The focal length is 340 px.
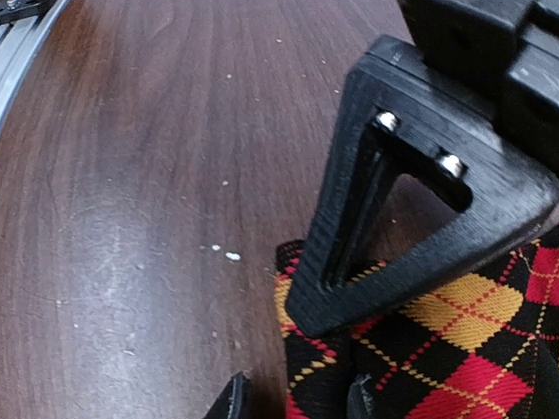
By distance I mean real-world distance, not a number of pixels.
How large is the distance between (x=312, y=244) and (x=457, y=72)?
6.1 cm

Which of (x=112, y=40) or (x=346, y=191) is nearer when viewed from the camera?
(x=346, y=191)

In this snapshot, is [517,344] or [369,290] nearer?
[369,290]

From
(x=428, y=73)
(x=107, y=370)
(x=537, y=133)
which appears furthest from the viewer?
(x=107, y=370)

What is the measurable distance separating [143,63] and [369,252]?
158 mm

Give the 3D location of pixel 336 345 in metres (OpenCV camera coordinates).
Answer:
(0.017, 0.042, 0.097)

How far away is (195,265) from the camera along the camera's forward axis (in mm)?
120

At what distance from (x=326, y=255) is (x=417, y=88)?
5.1 cm

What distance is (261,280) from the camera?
0.390ft

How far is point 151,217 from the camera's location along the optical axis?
127 millimetres

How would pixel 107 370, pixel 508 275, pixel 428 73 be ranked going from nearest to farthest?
pixel 428 73 → pixel 107 370 → pixel 508 275

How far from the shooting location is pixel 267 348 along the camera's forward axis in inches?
4.23

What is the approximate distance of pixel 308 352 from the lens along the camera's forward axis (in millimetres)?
97

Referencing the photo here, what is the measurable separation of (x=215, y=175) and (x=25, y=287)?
92 mm

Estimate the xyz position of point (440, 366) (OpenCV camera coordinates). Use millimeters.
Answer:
(56, 55, 101)

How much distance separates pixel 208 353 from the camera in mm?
105

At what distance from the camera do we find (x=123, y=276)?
0.114 meters

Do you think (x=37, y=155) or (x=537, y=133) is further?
(x=37, y=155)

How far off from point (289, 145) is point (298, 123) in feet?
0.050

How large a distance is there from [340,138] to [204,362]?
3.25 inches

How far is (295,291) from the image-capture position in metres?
0.100

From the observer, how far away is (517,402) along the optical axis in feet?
0.307

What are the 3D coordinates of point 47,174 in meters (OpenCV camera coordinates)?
(-0.107, -0.016, 0.131)
